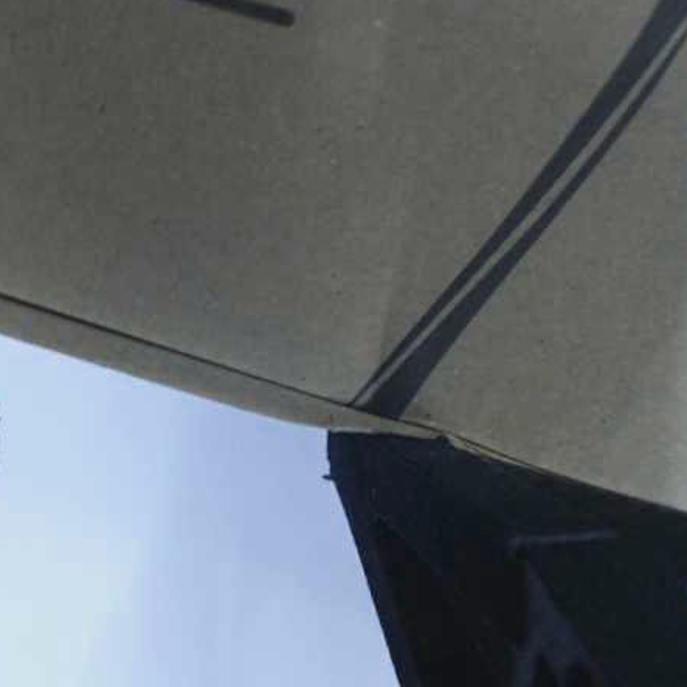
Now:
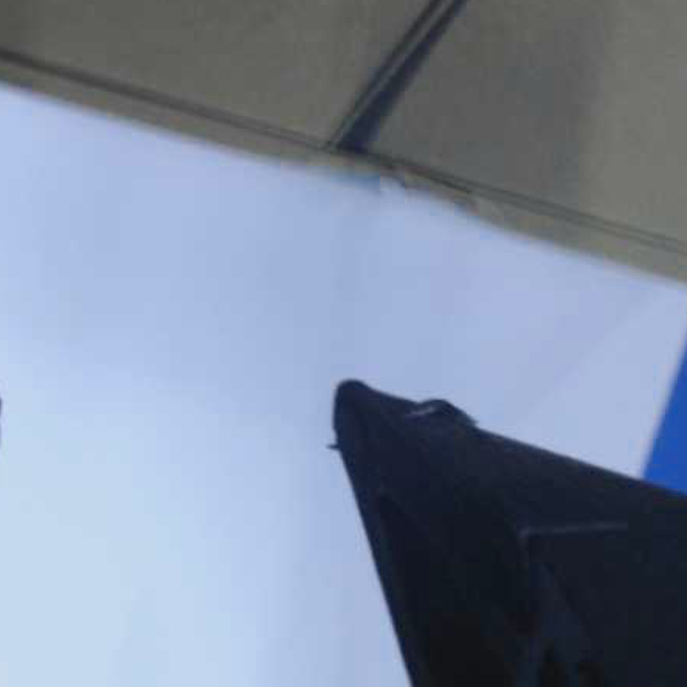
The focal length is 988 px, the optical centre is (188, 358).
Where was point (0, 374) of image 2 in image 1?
out of view
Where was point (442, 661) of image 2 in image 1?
on the gripper
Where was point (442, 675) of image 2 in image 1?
on the gripper
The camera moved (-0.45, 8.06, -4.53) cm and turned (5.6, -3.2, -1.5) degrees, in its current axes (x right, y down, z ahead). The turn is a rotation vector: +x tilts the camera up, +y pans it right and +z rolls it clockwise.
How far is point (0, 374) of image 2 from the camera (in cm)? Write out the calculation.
Same point in image 1: out of view, so can't triangulate
Depth ~ 29.9 cm
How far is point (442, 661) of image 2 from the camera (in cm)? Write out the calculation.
Same point in image 1: it moves with the camera, so can't triangulate
Depth ~ 12.6 cm
